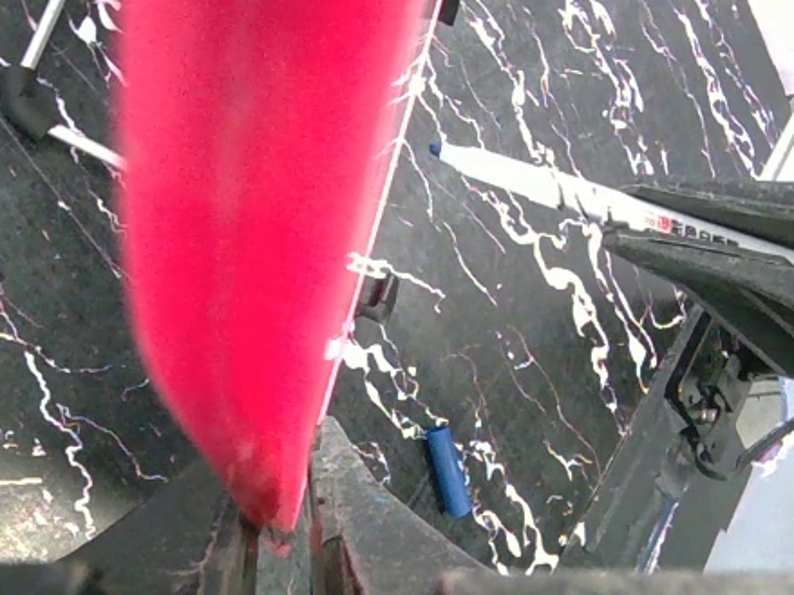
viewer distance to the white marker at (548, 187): 8.7 in
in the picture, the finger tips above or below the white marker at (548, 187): Below
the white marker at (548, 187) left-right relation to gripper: Right
